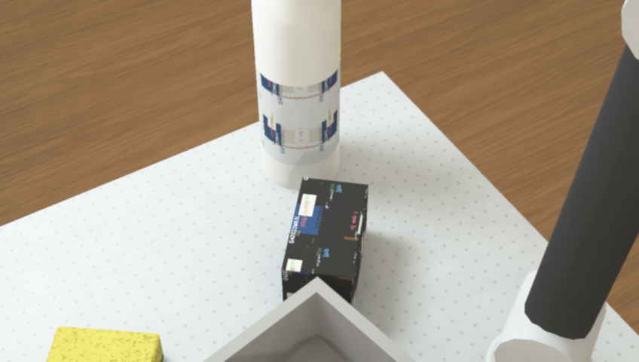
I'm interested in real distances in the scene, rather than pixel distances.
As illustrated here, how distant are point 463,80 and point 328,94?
1.22m

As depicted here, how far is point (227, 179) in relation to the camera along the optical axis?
1155mm

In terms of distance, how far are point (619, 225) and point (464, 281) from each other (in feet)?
1.08

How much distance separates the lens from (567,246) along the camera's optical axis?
2.561 feet

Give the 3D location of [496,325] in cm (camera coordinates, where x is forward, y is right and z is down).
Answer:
(101.7, 17.6, 14.4)

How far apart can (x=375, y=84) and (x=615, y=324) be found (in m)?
0.42

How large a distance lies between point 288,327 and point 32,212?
45.49 inches

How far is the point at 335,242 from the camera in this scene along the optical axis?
3.266 ft

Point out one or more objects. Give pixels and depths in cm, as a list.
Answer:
- box (326,237): 100.0 cm

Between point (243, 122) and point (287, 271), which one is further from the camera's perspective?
point (243, 122)

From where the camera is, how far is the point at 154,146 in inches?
82.60

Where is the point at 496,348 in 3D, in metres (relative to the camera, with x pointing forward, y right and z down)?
(0.881, 0.153, 0.144)

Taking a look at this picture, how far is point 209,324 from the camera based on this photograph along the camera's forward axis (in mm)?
1020

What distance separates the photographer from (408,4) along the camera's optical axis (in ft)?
7.92

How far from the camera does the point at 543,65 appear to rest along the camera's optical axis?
2265 millimetres

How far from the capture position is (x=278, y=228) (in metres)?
1.10

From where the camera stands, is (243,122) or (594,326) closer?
(594,326)

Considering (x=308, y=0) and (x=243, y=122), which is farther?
(x=243, y=122)
